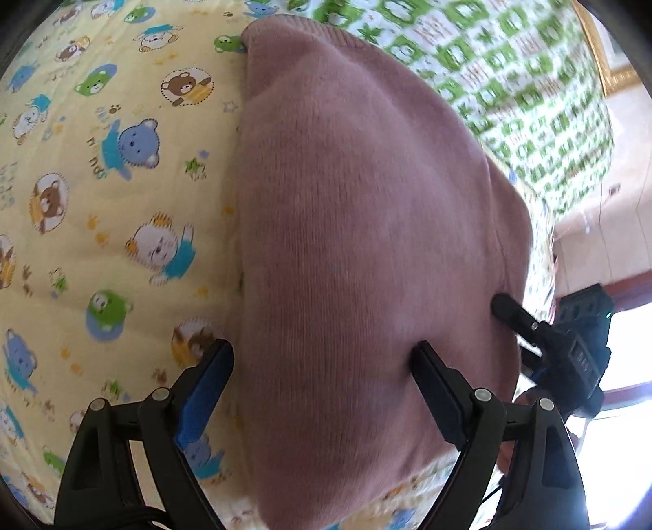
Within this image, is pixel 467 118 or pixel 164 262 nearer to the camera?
pixel 164 262

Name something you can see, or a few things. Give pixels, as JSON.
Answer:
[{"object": "folded mauve knit garment", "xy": [358, 245]}, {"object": "yellow bear-print bed sheet", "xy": [102, 204]}]

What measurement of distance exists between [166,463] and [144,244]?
3.66 inches

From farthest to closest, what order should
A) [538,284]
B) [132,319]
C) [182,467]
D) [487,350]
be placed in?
[538,284] > [487,350] > [132,319] > [182,467]

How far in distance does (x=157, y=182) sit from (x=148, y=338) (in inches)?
2.96

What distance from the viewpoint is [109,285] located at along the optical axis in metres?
0.09

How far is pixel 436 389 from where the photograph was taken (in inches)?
3.37

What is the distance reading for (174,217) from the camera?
0.340 feet

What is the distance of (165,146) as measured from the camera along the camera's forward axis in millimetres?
99

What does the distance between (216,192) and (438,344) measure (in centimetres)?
13.8

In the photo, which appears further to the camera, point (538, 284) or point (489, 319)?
point (538, 284)

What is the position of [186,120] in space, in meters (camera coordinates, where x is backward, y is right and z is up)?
(-0.103, -0.074, 0.084)

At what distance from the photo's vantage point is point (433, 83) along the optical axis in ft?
0.65

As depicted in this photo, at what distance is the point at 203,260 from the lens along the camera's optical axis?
111 millimetres

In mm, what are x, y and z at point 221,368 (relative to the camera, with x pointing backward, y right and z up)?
(-97, -43, -40)

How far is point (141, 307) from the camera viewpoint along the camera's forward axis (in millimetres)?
93

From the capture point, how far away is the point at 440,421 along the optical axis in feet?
0.25

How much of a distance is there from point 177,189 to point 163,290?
0.164ft
